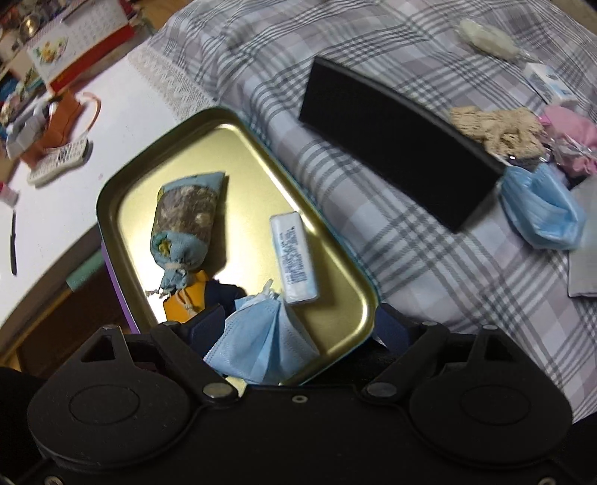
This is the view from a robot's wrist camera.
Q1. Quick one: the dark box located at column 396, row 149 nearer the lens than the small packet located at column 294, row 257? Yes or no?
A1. Yes

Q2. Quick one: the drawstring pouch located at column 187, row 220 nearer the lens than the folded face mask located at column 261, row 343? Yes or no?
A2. No

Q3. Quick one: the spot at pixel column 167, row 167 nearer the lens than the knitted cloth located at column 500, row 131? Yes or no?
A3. No

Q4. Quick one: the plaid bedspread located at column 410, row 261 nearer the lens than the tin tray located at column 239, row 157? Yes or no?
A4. Yes

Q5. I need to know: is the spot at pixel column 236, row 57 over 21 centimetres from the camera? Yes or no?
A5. Yes

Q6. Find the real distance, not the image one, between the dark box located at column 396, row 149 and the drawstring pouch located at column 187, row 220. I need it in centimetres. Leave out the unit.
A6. 18.9

